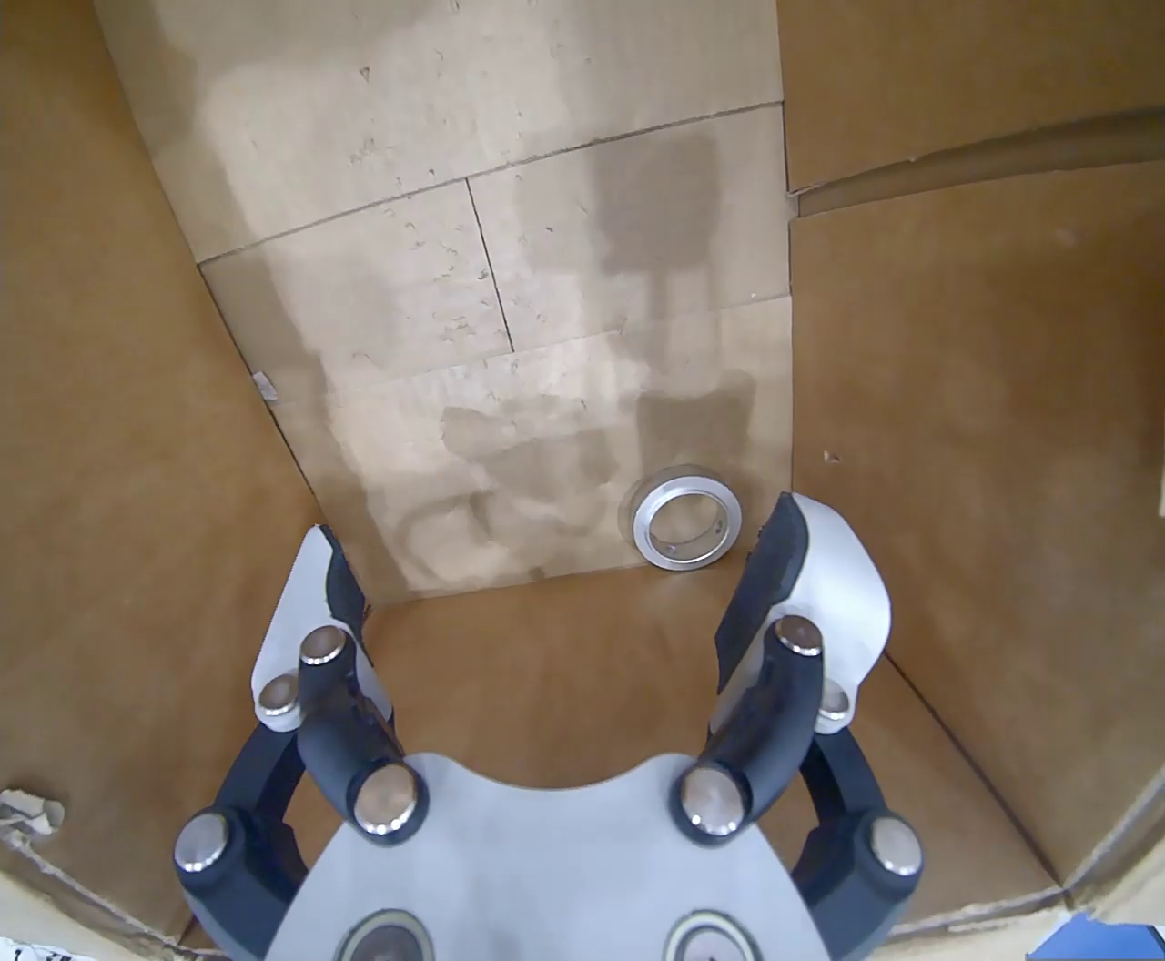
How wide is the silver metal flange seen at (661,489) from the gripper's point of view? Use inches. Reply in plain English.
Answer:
Close to 2.0 inches.
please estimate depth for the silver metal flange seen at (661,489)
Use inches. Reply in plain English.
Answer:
Close to 7.8 inches.
